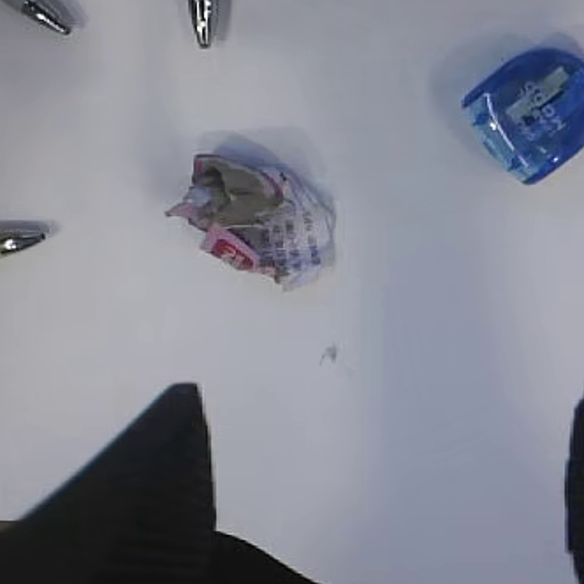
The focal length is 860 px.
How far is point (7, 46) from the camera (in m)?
0.315
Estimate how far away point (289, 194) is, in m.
0.298
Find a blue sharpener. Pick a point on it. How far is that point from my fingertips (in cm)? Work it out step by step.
Where the fingertips would meet: pixel (384, 404), depth ≈ 12.1 cm
Blue sharpener: pixel (535, 111), depth ≈ 26.8 cm
Ahead = object depth - fingertip depth = 26.8 - 12.1 = 14.7 cm
Right of the fingertips ≈ 4.6 cm
Down from the fingertips ≈ -6.0 cm
Distance = √(ahead² + right² + down²) = √(14.7² + 4.6² + (-6.0)²) = 16.5 cm
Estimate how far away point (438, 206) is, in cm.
29.7
